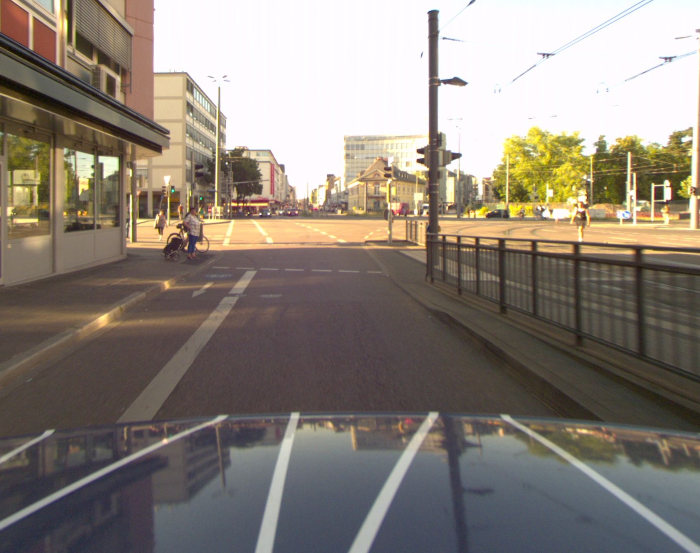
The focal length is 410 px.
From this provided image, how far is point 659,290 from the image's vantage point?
31.1ft

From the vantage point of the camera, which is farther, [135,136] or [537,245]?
[537,245]

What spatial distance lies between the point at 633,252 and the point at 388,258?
9.43 m

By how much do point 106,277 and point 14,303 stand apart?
9.46 feet

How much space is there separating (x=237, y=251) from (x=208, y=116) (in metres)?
55.2

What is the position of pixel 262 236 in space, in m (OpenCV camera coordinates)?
(-5.06, -2.25, 22.47)

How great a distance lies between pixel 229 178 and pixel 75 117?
52.9 meters

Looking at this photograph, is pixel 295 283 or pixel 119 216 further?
pixel 119 216

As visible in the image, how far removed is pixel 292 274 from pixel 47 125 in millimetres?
6198

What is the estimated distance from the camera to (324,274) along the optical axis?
34.8 ft

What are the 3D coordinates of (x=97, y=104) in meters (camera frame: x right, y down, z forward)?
(-5.09, -3.38, 7.18)

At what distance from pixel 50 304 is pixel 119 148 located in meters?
4.45

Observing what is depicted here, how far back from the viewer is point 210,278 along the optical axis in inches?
385

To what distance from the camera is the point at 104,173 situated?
10509 mm

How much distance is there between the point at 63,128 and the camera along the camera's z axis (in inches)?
256

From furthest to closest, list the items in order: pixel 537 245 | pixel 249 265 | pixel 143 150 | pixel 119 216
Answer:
pixel 537 245 > pixel 119 216 > pixel 249 265 > pixel 143 150

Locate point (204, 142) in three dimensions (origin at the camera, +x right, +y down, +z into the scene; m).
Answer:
(-22.86, -20.60, 58.89)

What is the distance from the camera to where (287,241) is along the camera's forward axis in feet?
64.7

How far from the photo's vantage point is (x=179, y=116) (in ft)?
162

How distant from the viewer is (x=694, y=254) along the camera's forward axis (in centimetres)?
1784

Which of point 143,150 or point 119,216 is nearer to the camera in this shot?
point 143,150

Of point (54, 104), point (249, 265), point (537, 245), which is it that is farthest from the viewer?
point (537, 245)

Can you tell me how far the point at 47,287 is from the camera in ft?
24.7
